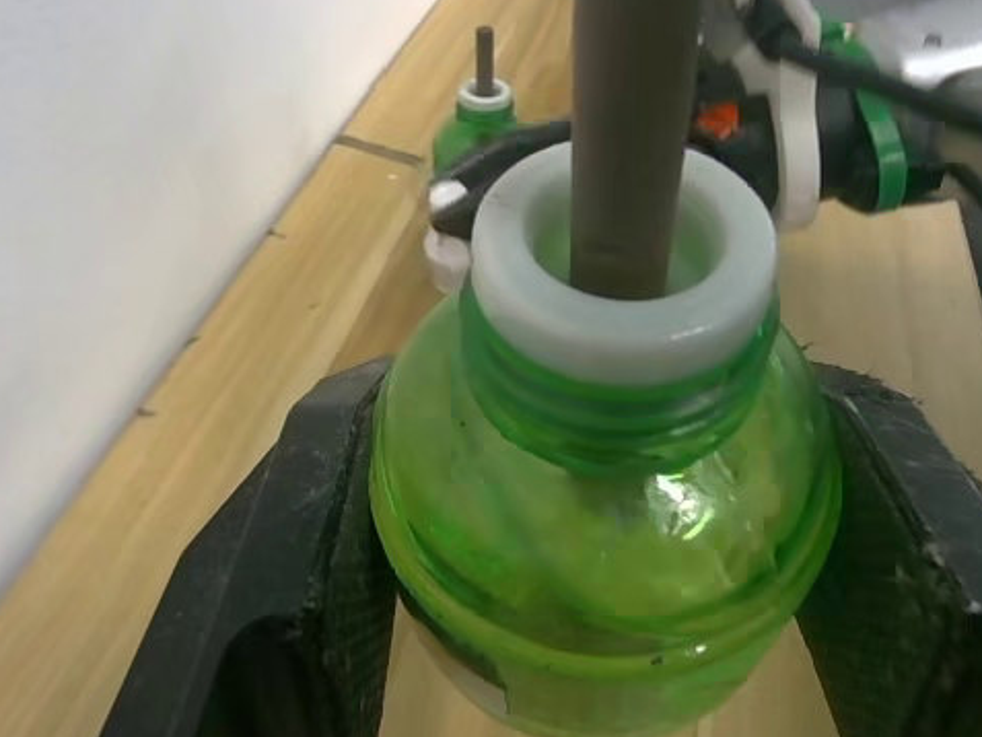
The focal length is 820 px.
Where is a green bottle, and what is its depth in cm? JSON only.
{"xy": [606, 478], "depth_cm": 6.2}
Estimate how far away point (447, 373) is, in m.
0.068
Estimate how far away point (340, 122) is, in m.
0.450
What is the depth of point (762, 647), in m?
0.070
